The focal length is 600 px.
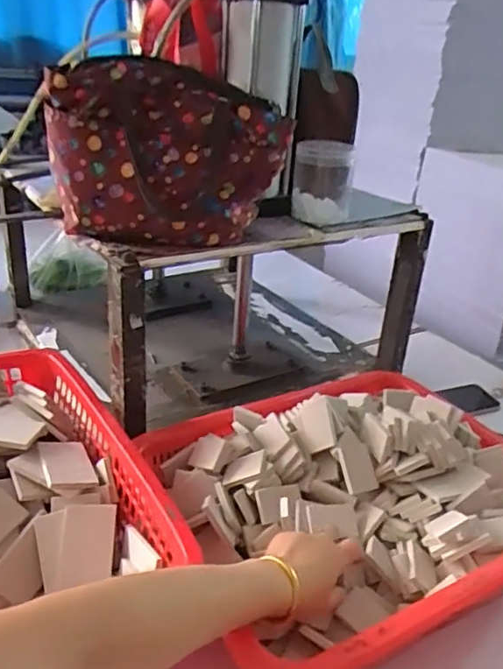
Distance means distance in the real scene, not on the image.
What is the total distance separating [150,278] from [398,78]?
69.3 cm

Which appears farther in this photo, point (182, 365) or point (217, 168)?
point (182, 365)

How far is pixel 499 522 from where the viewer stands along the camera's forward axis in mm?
671

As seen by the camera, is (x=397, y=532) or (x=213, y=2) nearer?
(x=397, y=532)

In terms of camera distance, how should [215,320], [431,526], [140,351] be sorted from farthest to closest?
[215,320] > [140,351] > [431,526]

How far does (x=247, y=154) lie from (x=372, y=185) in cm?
75.0

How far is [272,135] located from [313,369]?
1.440ft

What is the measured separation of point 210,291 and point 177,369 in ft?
1.011

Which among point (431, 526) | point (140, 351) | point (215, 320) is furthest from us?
point (215, 320)

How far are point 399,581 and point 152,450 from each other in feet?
1.072

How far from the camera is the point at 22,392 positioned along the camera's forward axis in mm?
792

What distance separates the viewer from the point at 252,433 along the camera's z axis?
745 mm

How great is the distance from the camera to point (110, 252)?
2.318 feet

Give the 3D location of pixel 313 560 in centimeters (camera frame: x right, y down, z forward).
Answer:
(5.8, 21.3, 56.6)

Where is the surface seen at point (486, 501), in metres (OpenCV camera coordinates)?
(0.270, 0.192, 0.692)

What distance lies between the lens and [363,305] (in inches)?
56.65

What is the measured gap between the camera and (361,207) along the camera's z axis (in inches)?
36.24

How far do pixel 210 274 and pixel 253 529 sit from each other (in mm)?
783

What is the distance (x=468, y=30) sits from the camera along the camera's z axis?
1302 mm

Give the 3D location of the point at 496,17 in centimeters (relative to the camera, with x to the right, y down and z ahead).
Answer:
(53.5, -69.3, 132.0)

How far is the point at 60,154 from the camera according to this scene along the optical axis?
0.700m

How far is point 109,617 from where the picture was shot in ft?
1.248
